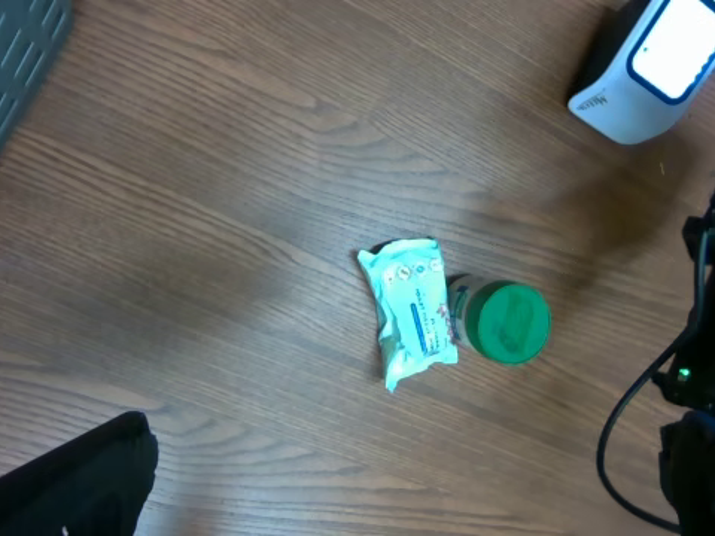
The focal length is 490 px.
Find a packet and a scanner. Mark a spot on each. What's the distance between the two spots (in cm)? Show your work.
Packet: pixel (410, 310), depth ≈ 41.7 cm
Scanner: pixel (651, 67), depth ≈ 42.4 cm
Difference across the image ≈ 30.2 cm
Depth difference = 42.4 - 41.7 = 0.7 cm
Total distance = √(difference across the image² + depth difference²) = √(30.2² + 0.7²) = 30.2 cm
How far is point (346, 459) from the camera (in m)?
0.442
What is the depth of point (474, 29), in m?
0.451
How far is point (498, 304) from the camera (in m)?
0.381
